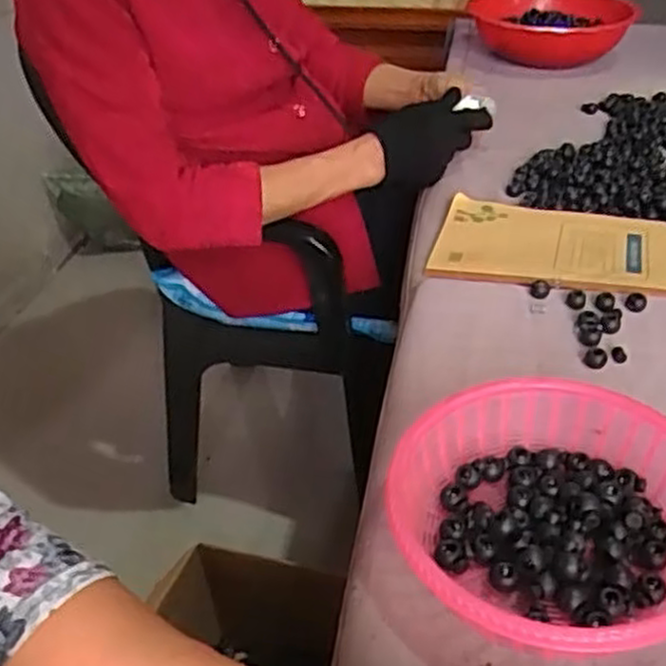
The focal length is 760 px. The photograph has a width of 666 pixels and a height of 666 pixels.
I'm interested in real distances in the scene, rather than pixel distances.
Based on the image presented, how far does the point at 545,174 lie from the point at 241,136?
33.7 centimetres

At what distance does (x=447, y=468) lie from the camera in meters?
0.440

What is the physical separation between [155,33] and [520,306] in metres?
0.470

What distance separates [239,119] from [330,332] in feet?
0.878

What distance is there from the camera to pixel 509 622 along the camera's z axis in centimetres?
31.3

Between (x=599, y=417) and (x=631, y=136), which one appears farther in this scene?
(x=631, y=136)

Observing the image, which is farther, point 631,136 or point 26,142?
point 26,142

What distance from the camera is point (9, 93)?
1.611m

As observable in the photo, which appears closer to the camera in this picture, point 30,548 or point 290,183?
point 30,548

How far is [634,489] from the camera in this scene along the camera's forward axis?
1.370ft

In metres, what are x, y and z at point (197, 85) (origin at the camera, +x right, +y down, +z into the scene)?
(-0.142, -0.262, 0.847)

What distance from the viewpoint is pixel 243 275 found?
0.926m

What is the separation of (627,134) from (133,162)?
56.3 cm

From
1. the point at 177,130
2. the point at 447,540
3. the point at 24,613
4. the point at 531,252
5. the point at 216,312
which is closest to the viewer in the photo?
the point at 24,613

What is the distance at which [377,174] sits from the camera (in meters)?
0.821

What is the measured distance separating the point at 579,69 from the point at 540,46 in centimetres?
7.0

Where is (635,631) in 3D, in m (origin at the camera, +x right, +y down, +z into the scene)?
(0.128, 0.126, 0.305)

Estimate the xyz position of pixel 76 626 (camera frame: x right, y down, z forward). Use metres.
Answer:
(-0.107, 0.124, 0.323)

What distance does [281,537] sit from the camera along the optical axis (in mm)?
1146

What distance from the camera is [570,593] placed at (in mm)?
359

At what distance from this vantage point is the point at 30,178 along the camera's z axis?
5.608 ft

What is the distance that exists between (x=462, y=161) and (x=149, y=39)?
349 mm

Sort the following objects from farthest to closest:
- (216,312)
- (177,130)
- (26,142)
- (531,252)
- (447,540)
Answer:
(26,142) → (216,312) → (177,130) → (531,252) → (447,540)
